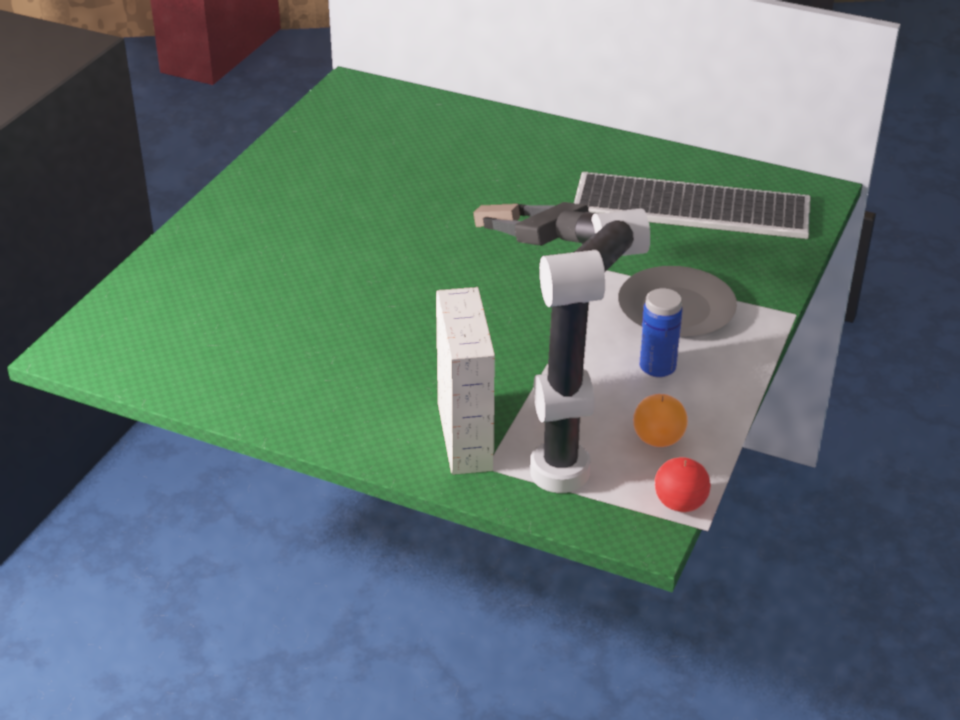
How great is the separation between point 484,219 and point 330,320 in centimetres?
32.9

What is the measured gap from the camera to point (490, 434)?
2310mm

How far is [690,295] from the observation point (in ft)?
8.870

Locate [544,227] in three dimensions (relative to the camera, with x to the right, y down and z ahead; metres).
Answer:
(0.101, -0.207, 2.429)

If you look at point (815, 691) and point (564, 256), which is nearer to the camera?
point (564, 256)

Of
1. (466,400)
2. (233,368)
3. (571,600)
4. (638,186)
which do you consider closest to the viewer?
(466,400)

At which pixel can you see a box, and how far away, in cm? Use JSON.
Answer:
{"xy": [465, 380], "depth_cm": 223.9}

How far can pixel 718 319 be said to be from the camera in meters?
2.636

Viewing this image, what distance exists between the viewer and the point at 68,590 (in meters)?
3.159

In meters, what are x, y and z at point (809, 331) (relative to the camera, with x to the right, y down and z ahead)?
(0.689, -0.060, 3.251)

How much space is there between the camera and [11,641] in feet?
10.017

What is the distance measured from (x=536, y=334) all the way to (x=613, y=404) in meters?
0.217

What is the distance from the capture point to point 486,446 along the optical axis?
7.626 feet

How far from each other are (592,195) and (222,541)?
1078mm

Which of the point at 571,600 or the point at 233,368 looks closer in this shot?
the point at 233,368

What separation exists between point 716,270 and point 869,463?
91.7 cm

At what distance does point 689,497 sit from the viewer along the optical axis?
7.358 ft

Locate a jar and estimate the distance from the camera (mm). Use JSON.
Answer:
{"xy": [661, 333], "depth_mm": 2470}

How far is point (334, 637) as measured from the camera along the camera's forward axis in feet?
10.056
